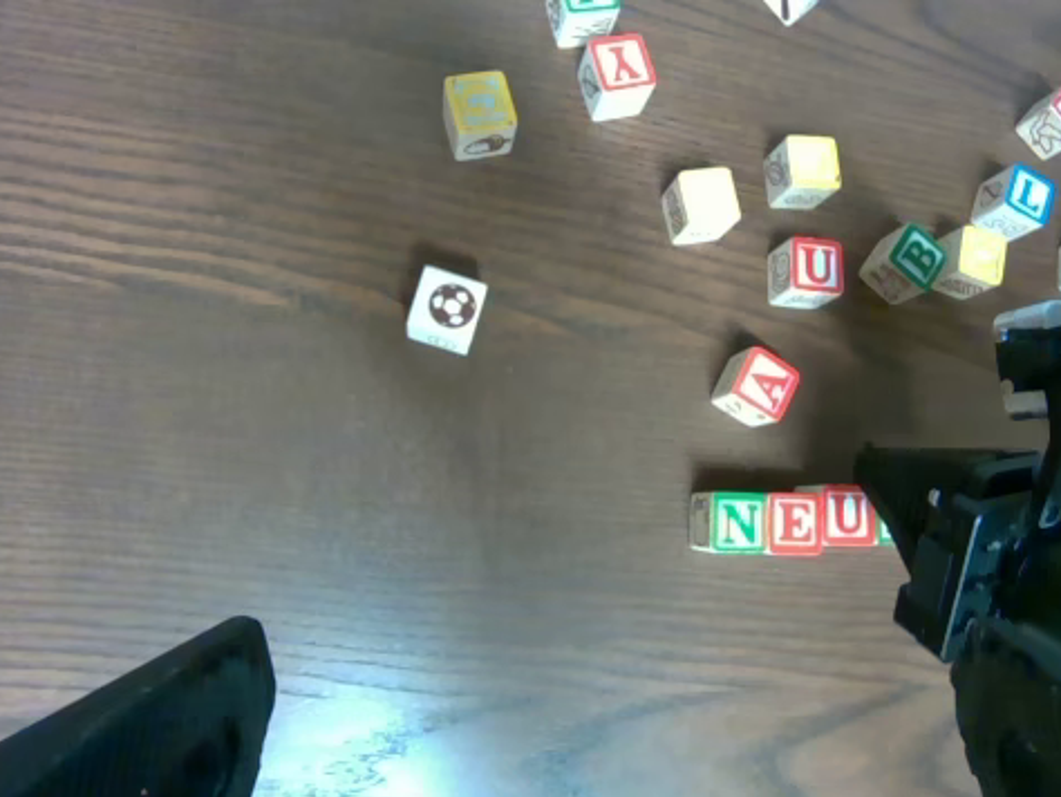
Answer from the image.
Q1. How wide do my fingers need to spread to hold the yellow-faced cube located at x=480, y=115? Tell me briefly.
A1. Looks like 33 mm.

Q2. The red-faced cube located at x=804, y=265 — how wide is it in reality? Tell me briefly.
A2. 39 mm, roughly.

Q3. What is the distance between the camera and the yellow-faced cube located at x=480, y=115? Tell me briefly.
A3. Roughly 355 mm.

Q4. Tell me the distance from the camera to the red-faced cube located at x=804, y=265. Tell me briefly.
A4. 388 mm or so.

